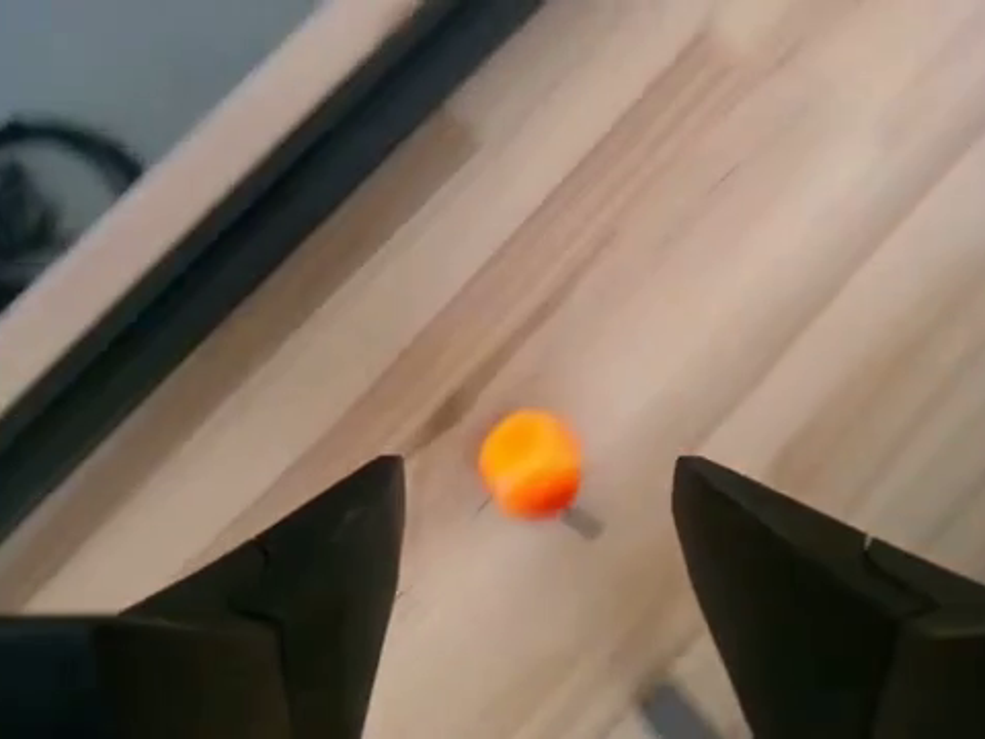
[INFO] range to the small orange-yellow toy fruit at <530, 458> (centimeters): 18
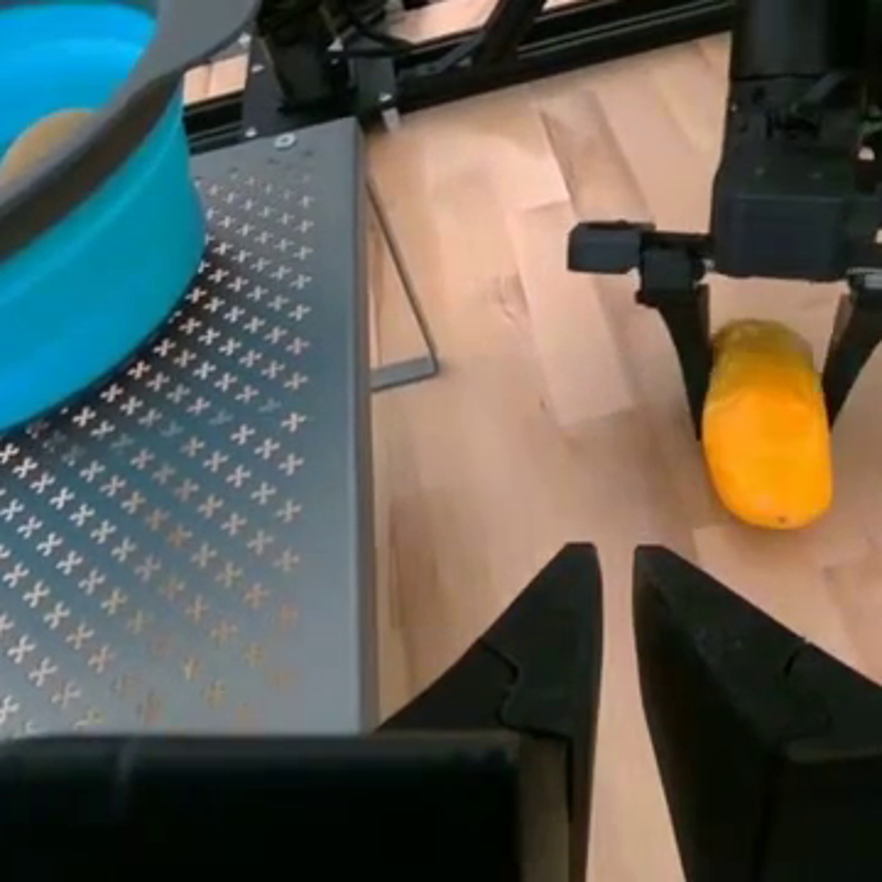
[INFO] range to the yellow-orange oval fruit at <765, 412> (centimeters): 34
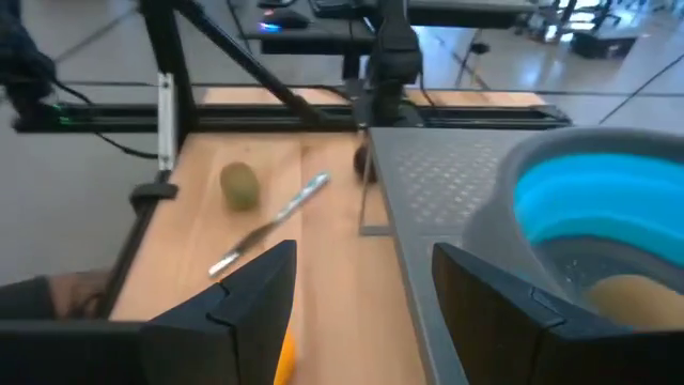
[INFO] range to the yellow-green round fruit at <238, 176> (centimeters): 46
